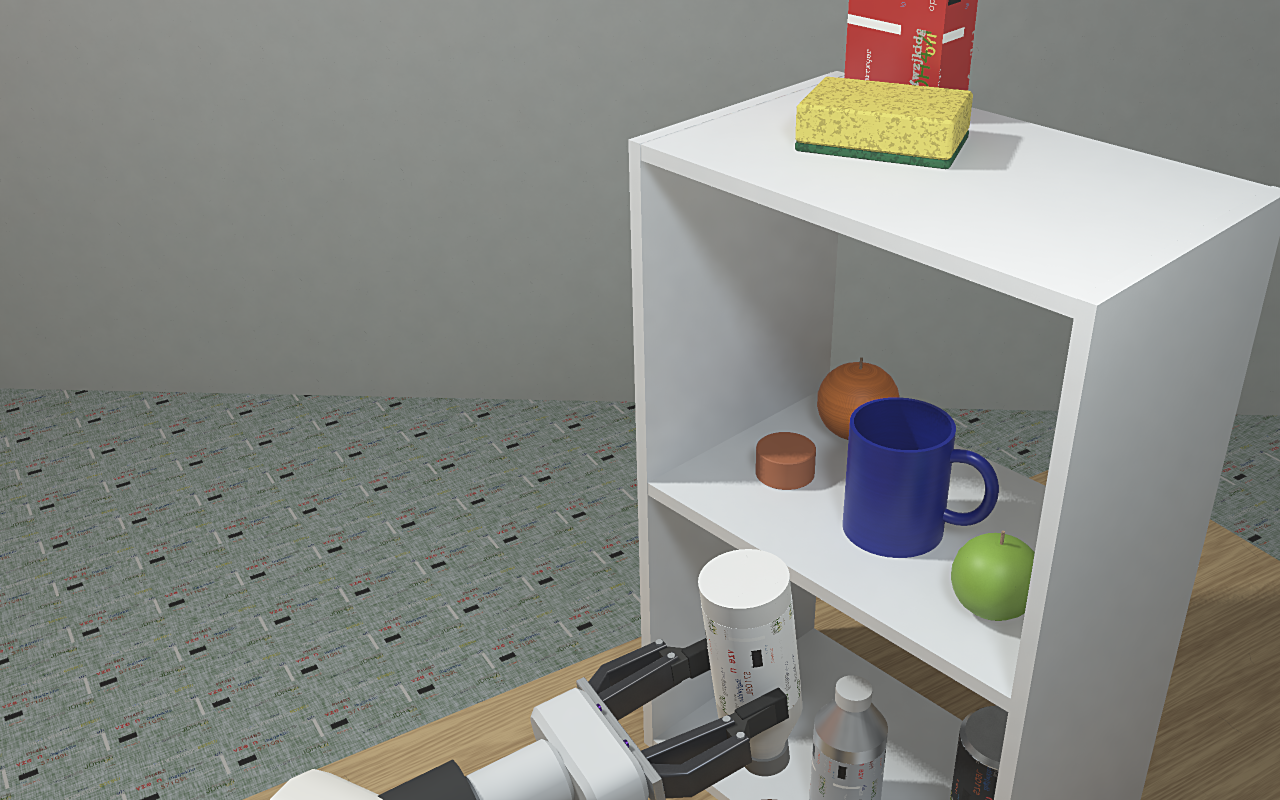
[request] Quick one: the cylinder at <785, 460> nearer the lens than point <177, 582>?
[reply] Yes
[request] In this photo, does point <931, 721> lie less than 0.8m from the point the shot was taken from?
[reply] No
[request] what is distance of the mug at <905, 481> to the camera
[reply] Around 0.95m
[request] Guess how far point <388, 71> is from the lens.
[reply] Around 3.03m
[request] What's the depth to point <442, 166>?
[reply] Around 3.14m
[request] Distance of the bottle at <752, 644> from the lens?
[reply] Around 0.74m
